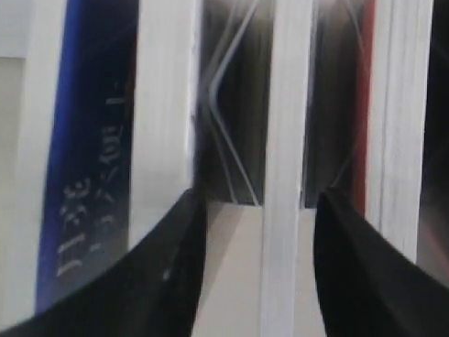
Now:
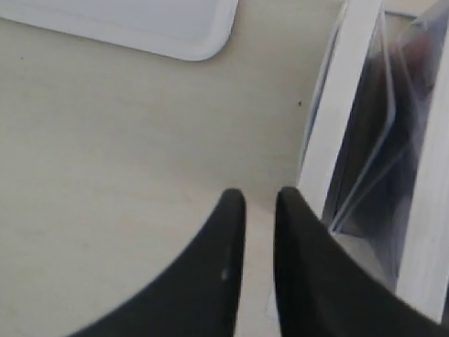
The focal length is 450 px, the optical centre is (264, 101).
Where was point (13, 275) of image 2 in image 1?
out of view
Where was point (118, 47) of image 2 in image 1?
out of view
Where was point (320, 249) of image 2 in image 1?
on the gripper
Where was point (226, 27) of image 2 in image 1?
hidden
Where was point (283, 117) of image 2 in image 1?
hidden
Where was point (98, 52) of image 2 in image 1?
out of view
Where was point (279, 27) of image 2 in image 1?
hidden
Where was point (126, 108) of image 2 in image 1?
out of view
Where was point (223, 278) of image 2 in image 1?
on the gripper
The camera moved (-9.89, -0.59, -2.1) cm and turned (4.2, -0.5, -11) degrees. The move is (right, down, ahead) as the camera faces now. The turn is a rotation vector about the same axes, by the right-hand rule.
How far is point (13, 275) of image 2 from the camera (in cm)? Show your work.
Match in image 1: out of view, so can't triangulate
Depth by eye: about 39.5 cm
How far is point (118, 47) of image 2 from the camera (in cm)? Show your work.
Match in image 1: out of view, so can't triangulate
Depth by eye: about 39.8 cm
